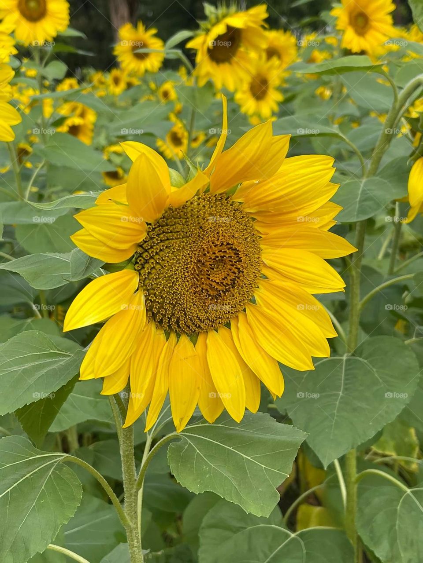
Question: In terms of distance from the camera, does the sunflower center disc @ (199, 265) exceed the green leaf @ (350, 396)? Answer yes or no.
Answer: no

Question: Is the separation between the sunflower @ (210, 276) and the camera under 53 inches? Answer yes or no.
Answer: yes

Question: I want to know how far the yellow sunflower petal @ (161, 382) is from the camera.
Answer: approx. 20.6 inches

